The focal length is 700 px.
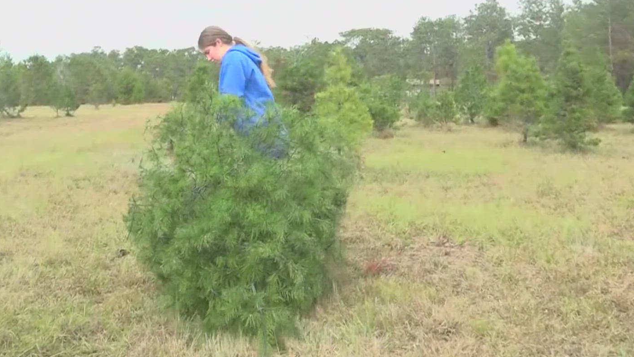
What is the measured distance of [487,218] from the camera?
5382 millimetres

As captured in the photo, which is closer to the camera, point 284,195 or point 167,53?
point 284,195

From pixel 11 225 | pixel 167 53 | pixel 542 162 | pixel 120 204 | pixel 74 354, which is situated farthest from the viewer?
pixel 167 53

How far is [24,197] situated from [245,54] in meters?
4.03

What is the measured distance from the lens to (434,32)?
41.4 meters

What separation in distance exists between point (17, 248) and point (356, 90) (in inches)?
381

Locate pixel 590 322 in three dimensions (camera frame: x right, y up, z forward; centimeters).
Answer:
(118, -62, 311)

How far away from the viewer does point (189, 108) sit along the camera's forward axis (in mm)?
3226

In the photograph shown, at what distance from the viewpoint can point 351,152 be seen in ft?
11.9

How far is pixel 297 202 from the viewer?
3.07m

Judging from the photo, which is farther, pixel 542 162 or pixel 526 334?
pixel 542 162

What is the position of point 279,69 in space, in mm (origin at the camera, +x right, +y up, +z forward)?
(-886, 2545, 16213)

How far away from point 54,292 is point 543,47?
3697cm

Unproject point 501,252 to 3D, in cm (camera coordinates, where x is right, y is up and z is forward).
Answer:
(112, -45, 434)

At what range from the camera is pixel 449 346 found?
283cm

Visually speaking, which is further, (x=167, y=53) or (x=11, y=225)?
(x=167, y=53)

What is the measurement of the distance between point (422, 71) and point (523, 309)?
3640cm

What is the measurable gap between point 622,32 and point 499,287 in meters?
29.5

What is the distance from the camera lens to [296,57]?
18.0 metres

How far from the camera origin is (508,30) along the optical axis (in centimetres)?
4245

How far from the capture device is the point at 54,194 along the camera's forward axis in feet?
21.8

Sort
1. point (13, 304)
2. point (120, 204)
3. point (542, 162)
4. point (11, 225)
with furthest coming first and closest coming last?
1. point (542, 162)
2. point (120, 204)
3. point (11, 225)
4. point (13, 304)

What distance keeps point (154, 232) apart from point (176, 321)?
16.3 inches
